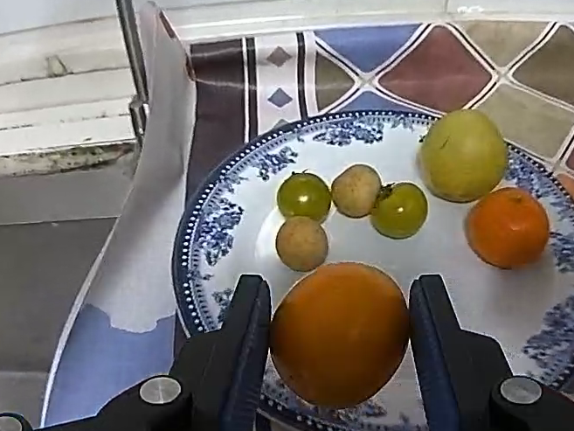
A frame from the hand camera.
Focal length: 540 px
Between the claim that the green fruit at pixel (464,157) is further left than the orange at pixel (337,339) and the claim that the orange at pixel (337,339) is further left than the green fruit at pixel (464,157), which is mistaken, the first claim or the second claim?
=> the first claim
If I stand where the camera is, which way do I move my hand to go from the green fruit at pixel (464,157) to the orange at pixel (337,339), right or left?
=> left
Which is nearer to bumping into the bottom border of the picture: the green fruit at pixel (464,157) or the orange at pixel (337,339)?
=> the orange
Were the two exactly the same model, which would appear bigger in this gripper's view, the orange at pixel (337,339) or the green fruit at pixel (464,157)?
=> the orange
